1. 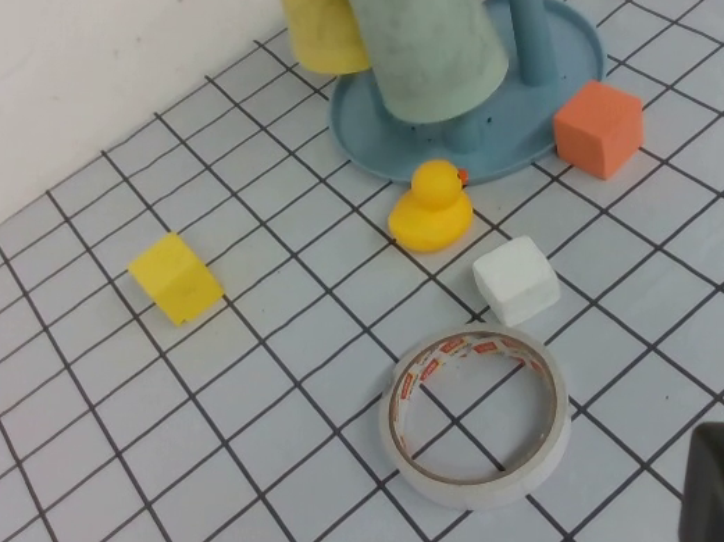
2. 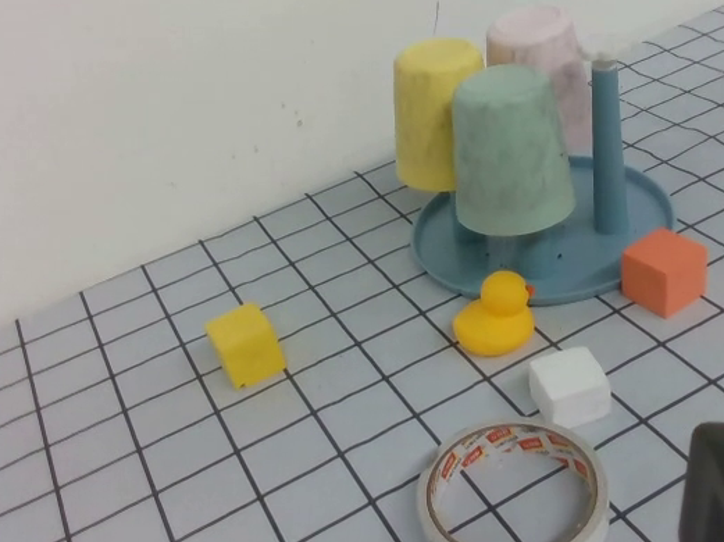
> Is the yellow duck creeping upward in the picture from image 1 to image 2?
No
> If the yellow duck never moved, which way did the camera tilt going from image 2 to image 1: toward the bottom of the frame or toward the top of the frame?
Toward the bottom of the frame
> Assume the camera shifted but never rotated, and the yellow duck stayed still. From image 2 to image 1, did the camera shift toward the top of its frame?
No
